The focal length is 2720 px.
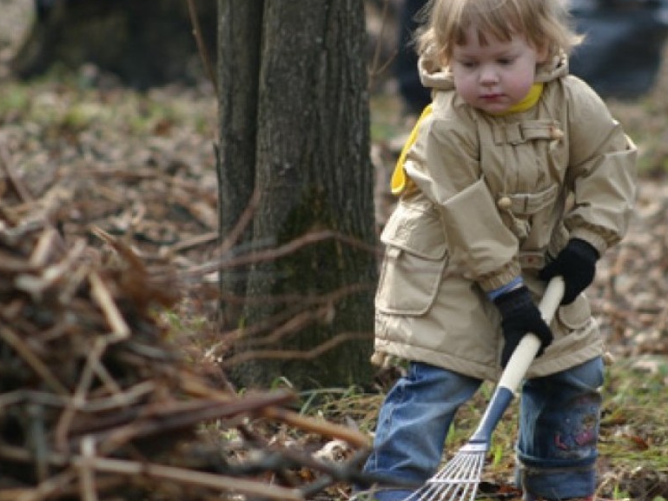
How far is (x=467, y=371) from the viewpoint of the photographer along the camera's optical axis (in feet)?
23.5

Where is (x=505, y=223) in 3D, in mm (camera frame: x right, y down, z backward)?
(453, -72, -7195)

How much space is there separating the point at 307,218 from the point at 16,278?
383 cm

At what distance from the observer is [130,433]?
4466mm

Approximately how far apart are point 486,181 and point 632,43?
61.5 feet

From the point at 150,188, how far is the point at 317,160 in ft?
17.6

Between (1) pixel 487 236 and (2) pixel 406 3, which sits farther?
(2) pixel 406 3

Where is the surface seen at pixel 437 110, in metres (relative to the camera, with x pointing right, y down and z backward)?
(0.27, -0.37, -7.19)

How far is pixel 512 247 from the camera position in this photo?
7.04 m

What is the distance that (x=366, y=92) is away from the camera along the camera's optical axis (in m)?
8.74

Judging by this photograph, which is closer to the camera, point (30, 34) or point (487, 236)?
point (487, 236)

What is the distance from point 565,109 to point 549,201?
0.25 meters

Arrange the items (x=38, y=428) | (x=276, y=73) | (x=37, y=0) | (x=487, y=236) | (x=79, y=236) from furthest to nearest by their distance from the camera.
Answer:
(x=37, y=0)
(x=79, y=236)
(x=276, y=73)
(x=487, y=236)
(x=38, y=428)

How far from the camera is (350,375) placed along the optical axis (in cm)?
888

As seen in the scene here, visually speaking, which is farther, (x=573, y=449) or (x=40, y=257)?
(x=573, y=449)

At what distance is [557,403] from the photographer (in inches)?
300

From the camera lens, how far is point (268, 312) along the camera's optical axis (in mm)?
8547

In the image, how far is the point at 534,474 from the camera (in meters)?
7.77

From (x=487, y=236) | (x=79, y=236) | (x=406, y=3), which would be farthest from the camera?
(x=406, y=3)

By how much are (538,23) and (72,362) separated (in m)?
2.71

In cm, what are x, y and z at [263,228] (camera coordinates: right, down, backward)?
(-22, -7, -855)

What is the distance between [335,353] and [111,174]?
419cm

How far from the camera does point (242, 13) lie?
8.70 metres
